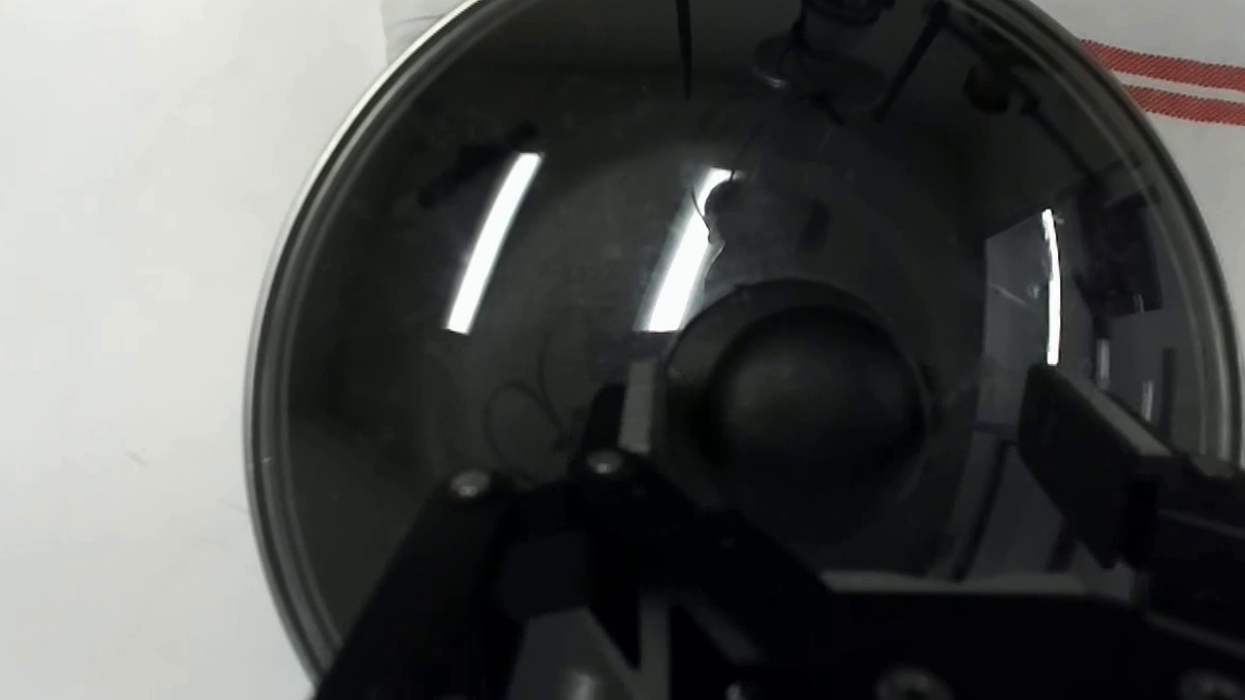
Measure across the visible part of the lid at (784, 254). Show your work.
Physical span ≈ 24.2 cm
Edge pixels: (259, 327), (1189, 199)
Span in the image = √((1189 − 259)² + (327 − 199)²) = 939 px
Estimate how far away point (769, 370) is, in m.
0.163
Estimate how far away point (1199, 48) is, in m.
0.336
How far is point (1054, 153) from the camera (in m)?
0.242
